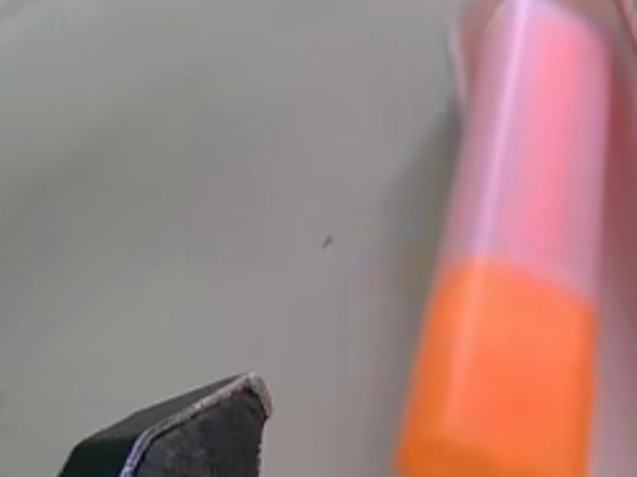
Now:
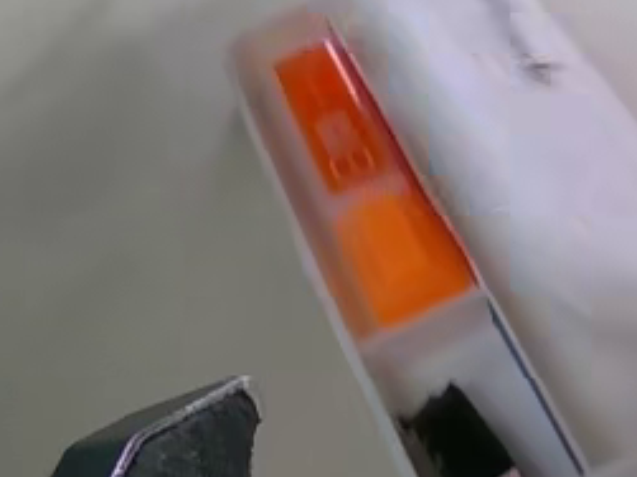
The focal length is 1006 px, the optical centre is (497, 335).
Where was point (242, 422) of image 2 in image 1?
on the gripper
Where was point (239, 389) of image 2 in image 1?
on the gripper
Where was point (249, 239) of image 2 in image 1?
hidden
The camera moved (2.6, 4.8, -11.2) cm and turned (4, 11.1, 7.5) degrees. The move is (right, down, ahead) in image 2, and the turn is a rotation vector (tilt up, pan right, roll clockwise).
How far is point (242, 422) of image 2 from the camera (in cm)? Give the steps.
Match in image 1: it moves with the camera, so can't triangulate
Depth by eye: about 10.0 cm
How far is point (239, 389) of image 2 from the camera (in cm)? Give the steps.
Match in image 1: it moves with the camera, so can't triangulate
Depth by eye: about 10.2 cm
